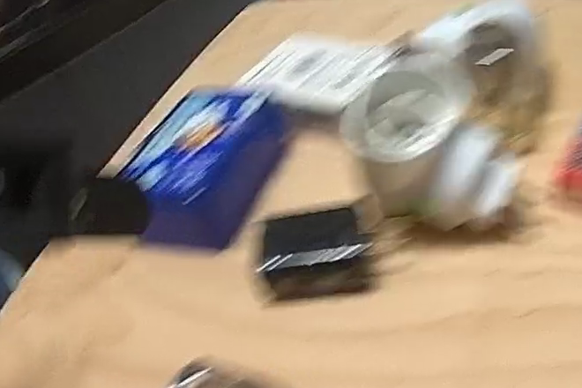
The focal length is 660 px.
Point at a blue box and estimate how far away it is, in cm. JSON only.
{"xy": [205, 165], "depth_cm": 28.3}
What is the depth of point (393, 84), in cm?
26.0
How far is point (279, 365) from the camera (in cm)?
24.3
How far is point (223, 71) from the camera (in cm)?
41.2
